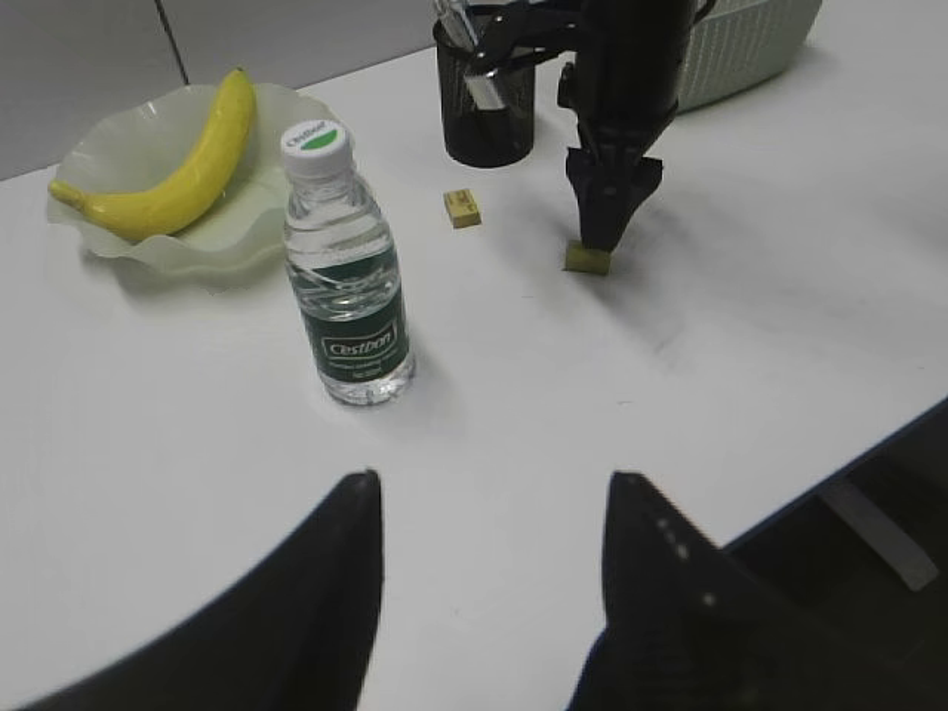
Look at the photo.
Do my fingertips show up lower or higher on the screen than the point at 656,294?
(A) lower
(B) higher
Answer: (A) lower
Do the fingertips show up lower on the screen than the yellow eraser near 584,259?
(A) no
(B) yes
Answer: (B) yes
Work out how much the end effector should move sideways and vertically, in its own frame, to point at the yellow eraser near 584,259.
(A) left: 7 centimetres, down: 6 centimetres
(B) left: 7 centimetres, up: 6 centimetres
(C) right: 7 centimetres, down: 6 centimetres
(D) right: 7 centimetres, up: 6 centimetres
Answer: (C) right: 7 centimetres, down: 6 centimetres
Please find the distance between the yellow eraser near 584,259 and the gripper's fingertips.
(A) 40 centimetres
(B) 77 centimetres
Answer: (A) 40 centimetres
